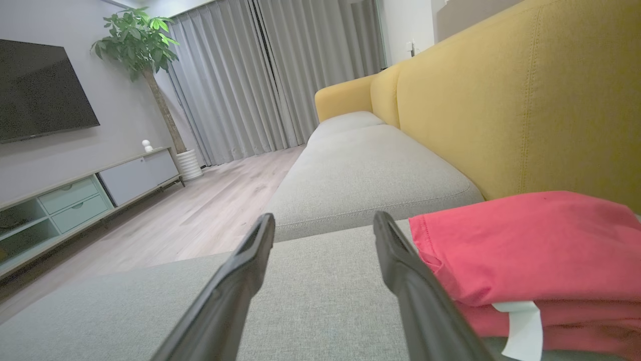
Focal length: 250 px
Along the viewing direction, how far away is the curtains seen at column 240, row 85? In m, please. Answer in a sentence.
From the viewpoint of this photo, the curtains seen at column 240, row 85 are 3.44 metres away.
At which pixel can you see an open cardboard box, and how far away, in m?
I can't tell, because I don't see any open cardboard box.
Compute the depth of the surface at column 104, row 75 in camera coordinates. In m, please. Answer in a sentence.
The surface at column 104, row 75 sits 2.46 metres from the camera.
Can you see the backrest?
yes
camera to the surface at column 366, row 111 distance pls
In m, please. Answer in a sentence.
The camera's distance to the surface at column 366, row 111 comes out to 2.37 metres.
